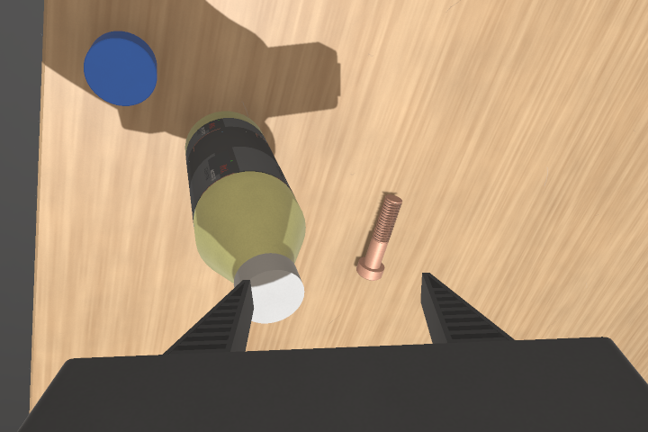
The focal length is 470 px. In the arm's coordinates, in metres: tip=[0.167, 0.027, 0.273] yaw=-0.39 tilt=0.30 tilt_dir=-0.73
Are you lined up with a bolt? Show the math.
Bolt: at (380, 239)
Going straight down, the gripper lands at: (243, 101)
Error right in the image ≈ 0.100 m
Error up in the image ≈ -0.133 m
Image right, in the arm's axes = (cos(yaw), sin(yaw)) = (cos(-0.39), sin(-0.39)) = (0.925, -0.380)
Image up, in the arm's axes = (-sin(yaw), cos(yaw)) = (0.380, 0.925)
Move = error right × image right + error up × image up = 0.100 × (0.925, -0.380) + (-0.133) × (0.380, 0.925) = (0.042, -0.161) m
Target = tip + move = (0.167, 0.027) + (0.042, -0.161) = (0.209, -0.134) m
Distance to move = √(0.042² + (-0.161)²) = 0.166 m
Lined up (within 0.02 m)? 0.166 ≥ 0.02, so no
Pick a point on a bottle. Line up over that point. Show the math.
Bottle: at (245, 212)
Going straight down, the gripper lands at: (243, 101)
Error right in the image ≈ -0.021 m
Error up in the image ≈ -0.012 m
Image right, in the arm's axes = (cos(yaw), sin(yaw)) = (cos(-0.39), sin(-0.39)) = (0.925, -0.380)
Image up, in the arm's axes = (-sin(yaw), cos(yaw)) = (0.380, 0.925)
Move = error right × image right + error up × image up = -0.021 × (0.925, -0.380) + (-0.012) × (0.380, 0.925) = (-0.024, -0.003) m
Target = tip + move = (0.167, 0.027) + (-0.024, -0.003) = (0.143, 0.024) m
Distance to move = √((-0.024)² + (-0.003)²) = 0.024 m
Lined up to begin with (within 0.02 m)? 0.024 ≥ 0.02, so no
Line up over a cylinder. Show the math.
Cylinder: at (121, 68)
Going straight down, the gripper lands at: (243, 101)
Error right in the image ≈ -0.072 m
Error up in the image ≈ 0.036 m
Image right, in the arm's axes = (cos(yaw), sin(yaw)) = (cos(-0.39), sin(-0.39)) = (0.925, -0.380)
Image up, in the arm's axes = (-sin(yaw), cos(yaw)) = (0.380, 0.925)
Move = error right × image right + error up × image up = -0.072 × (0.925, -0.380) + 0.036 × (0.380, 0.925) = (-0.053, 0.061) m
Target = tip + move = (0.167, 0.027) + (-0.053, 0.061) = (0.114, 0.088) m
Distance to move = √((-0.053)² + 0.061²) = 0.081 m
Lined up to begin with (within 0.02 m)? 0.081 ≥ 0.02, so no
